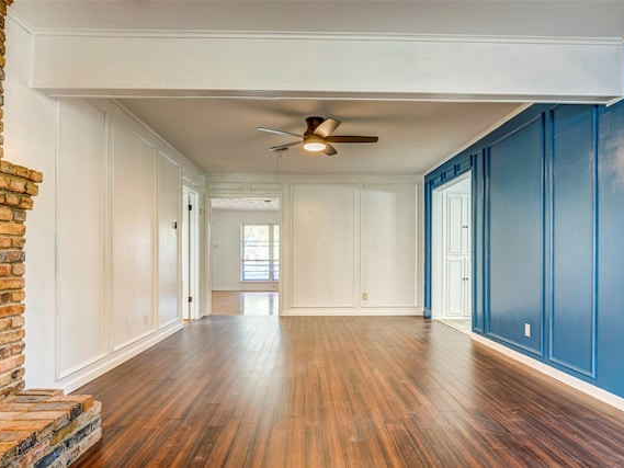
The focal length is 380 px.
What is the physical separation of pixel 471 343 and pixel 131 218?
13.3 ft

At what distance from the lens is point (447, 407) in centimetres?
260

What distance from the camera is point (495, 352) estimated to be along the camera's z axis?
160 inches

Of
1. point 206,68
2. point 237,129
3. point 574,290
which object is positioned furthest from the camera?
point 237,129

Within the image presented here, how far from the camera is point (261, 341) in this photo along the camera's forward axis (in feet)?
15.2

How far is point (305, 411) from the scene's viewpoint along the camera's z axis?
8.29ft

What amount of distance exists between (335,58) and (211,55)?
0.81 metres

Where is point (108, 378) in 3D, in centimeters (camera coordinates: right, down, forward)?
(-171, 121, 319)

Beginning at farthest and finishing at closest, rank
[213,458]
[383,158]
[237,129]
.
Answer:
[383,158] > [237,129] > [213,458]

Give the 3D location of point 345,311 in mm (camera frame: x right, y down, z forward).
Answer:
(601, 1375, 6664)

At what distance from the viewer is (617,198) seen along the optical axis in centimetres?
258

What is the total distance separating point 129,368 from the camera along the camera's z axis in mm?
3495

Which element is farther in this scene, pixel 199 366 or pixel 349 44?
pixel 199 366

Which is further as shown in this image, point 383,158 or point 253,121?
point 383,158

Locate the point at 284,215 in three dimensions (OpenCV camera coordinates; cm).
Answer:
(-48, -33, 670)

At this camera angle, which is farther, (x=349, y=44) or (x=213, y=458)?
(x=349, y=44)

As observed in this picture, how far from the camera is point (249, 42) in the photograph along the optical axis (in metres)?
2.48

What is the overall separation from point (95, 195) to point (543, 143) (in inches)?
155

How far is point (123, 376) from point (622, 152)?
4207 mm

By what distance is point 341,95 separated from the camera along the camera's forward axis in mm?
2578

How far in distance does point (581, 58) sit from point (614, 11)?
357mm

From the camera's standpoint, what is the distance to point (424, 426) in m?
2.30

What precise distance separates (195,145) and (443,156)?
11.3 feet
